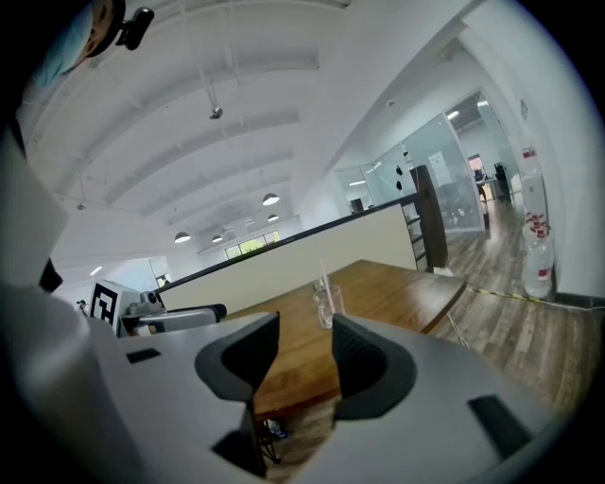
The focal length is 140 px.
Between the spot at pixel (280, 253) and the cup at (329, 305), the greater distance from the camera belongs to the spot at pixel (280, 253).
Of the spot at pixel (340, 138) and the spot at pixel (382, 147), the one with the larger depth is the spot at pixel (382, 147).
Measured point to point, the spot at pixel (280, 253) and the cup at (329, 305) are 0.48 m apart.
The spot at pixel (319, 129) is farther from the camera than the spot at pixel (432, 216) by 1.24 m.
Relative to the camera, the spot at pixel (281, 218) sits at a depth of 6.52 m.
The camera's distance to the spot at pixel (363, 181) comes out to 3.96 m.
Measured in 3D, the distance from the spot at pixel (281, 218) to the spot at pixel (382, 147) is 4.85 m.
